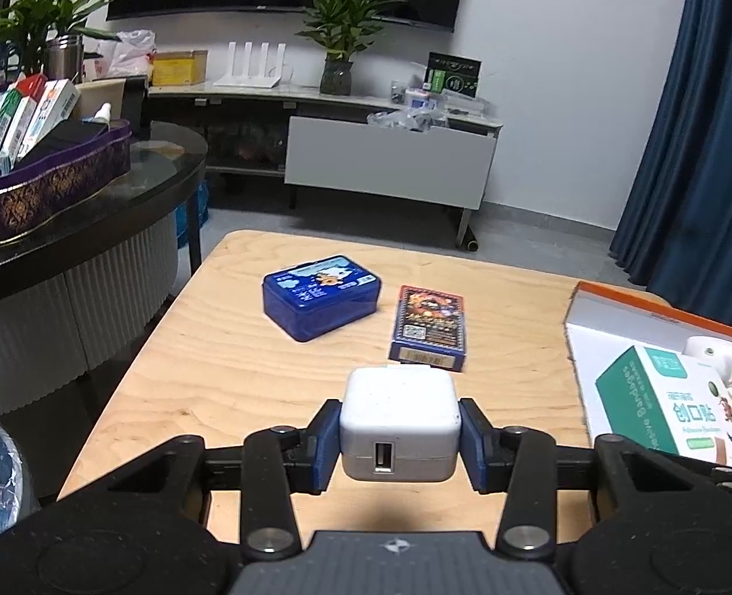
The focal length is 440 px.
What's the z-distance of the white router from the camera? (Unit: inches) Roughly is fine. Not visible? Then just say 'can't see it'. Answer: 56 in
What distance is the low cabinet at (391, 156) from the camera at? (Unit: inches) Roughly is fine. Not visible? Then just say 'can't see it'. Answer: 49 in
